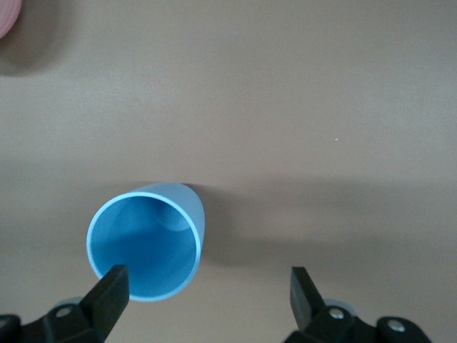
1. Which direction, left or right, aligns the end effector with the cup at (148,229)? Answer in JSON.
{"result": "left"}
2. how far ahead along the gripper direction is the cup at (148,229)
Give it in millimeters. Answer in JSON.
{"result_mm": 112}
